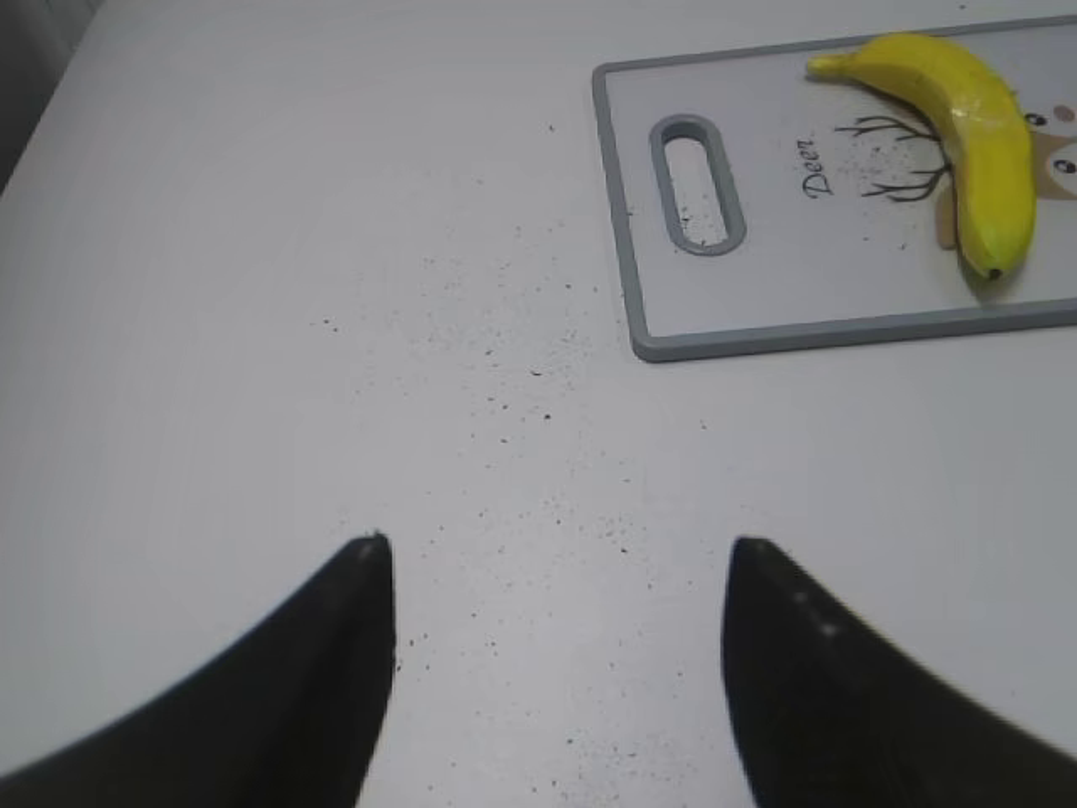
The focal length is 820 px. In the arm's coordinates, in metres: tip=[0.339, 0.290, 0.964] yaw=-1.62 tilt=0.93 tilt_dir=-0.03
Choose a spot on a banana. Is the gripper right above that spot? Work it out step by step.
Banana: at (973, 113)
Spot straight below the gripper: (559, 789)
Offset right in the image ~ 0.208 m
Offset up in the image ~ 0.307 m
Image right, in the arm's axes = (cos(yaw), sin(yaw)) = (cos(-1.62), sin(-1.62)) = (-0.049, -0.999)
Image up, in the arm's axes = (-sin(yaw), cos(yaw)) = (0.999, -0.049)
Move = offset right * image right + offset up * image up = 0.208 * (-0.049, -0.999) + 0.307 * (0.999, -0.049) = (0.297, -0.223) m
New position = tip + move = (0.339, 0.290) + (0.297, -0.223) = (0.636, 0.067) m
Length of the move = sqrt(0.297**2 + (-0.223)**2) = 0.371 m
Lined up (within 0.02 m)? 0.371 >= 0.02, so no
